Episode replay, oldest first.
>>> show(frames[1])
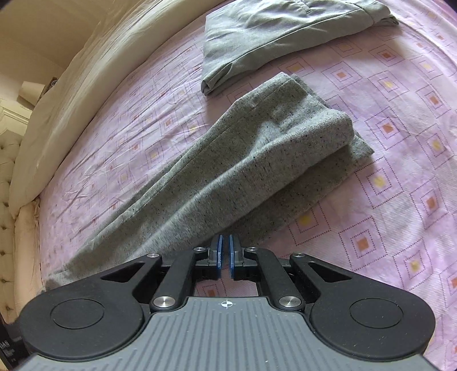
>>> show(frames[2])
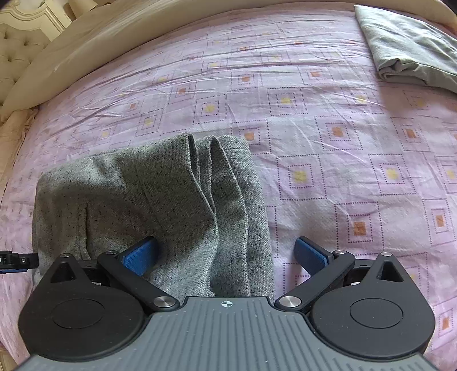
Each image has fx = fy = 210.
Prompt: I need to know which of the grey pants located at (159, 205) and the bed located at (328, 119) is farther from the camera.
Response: The bed

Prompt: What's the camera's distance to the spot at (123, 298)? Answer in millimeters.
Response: ~55 mm

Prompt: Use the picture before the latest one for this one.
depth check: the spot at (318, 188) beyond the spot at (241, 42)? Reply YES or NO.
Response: NO

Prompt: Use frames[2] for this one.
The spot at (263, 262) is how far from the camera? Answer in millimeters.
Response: ~123 mm

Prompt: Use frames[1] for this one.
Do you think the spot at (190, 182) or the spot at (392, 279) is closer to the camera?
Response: The spot at (392, 279)

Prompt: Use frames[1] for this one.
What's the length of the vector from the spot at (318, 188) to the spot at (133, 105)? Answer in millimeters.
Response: ~406 mm

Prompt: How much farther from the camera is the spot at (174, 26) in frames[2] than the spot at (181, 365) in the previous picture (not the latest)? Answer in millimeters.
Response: 331 mm

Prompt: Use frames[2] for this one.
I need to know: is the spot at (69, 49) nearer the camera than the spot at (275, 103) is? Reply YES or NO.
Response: NO

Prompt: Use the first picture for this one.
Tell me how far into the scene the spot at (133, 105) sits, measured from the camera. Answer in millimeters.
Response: ~408 mm

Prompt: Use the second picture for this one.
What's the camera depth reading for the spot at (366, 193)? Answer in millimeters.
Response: ~133 mm

